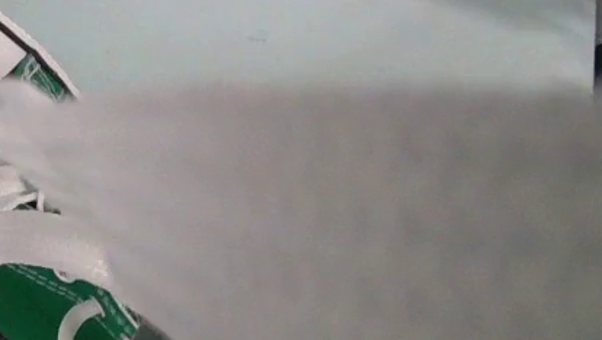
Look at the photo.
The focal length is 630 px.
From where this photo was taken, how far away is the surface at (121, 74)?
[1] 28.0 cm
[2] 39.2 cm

1

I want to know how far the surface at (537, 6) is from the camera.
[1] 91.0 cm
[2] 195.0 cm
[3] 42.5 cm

3

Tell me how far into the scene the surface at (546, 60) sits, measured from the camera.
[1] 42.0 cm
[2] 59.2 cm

1

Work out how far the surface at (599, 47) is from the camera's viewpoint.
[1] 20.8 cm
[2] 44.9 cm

2

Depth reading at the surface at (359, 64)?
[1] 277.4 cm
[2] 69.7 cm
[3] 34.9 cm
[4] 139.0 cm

3

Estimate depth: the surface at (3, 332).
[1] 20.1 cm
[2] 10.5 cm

1

